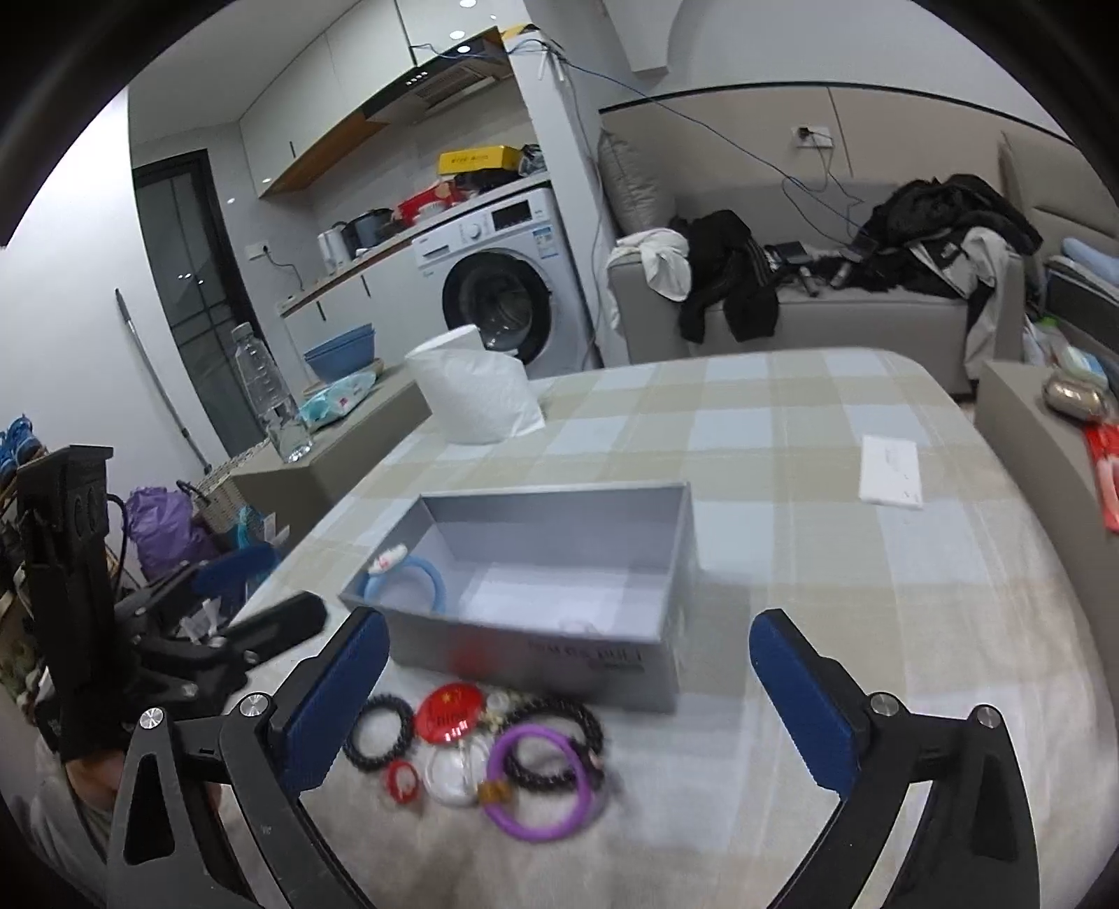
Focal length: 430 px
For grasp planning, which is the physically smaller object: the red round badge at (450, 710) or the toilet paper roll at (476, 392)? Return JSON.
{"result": "red round badge"}
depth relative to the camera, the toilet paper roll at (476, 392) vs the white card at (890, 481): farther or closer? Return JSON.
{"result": "farther"}
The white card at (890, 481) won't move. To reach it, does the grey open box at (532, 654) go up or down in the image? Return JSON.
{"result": "up"}
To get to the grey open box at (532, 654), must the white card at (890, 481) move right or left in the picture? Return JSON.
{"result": "left"}
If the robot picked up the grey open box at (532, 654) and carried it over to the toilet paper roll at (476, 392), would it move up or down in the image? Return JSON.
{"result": "up"}
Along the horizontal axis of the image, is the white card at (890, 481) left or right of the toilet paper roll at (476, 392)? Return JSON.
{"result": "right"}
